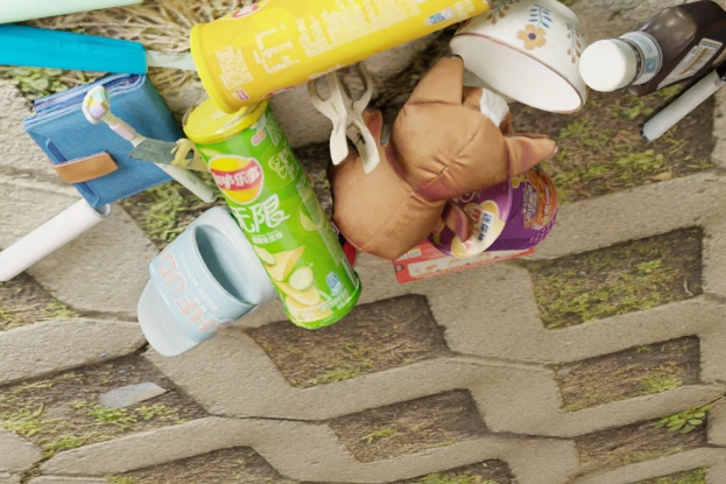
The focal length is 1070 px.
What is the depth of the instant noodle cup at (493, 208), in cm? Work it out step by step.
Edge pixels: (430, 242), (556, 192)
Real span across the view ≈ 12.6 cm
Span in the image = √((556 − 430)² + (242 − 192)²) = 136 px
Distance = focal length × real span / span in the image = 1070 × 12.6 / 136 = 99.1 cm
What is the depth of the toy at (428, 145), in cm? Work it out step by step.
Edge pixels: (332, 217), (505, 103)
Real span across the view ≈ 17.5 cm
Span in the image = √((505 − 332)² + (217 − 103)²) = 207 px
Distance = focal length × real span / span in the image = 1070 × 17.5 / 207 = 90.5 cm
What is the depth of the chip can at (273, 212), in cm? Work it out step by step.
Edge pixels: (208, 99), (334, 324)
Real span across the view ≈ 21.4 cm
Span in the image = √((334 − 208)² + (324 − 99)²) = 258 px
Distance = focal length × real span / span in the image = 1070 × 21.4 / 258 = 88.8 cm
